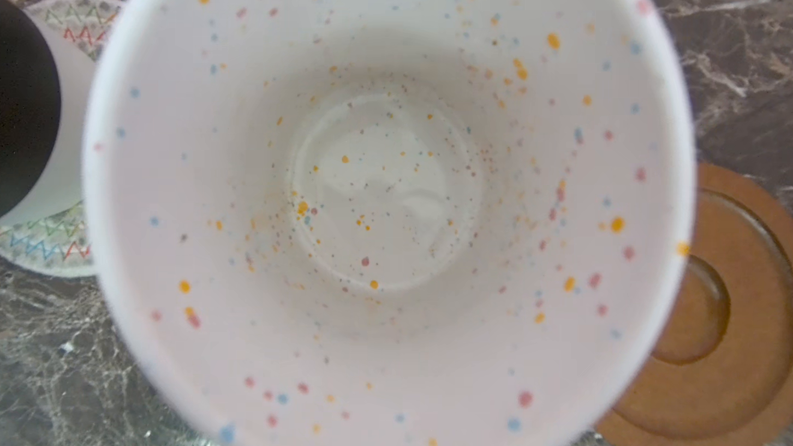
Input: How much further along its pointing direction must the tool tip go to reach the level of the speckled white mug in inches? Roughly is fine. Just the number.
Output: 3
Input: In the wrist camera image, does the gripper need to move up or down to point straight at the speckled white mug?
Output: up
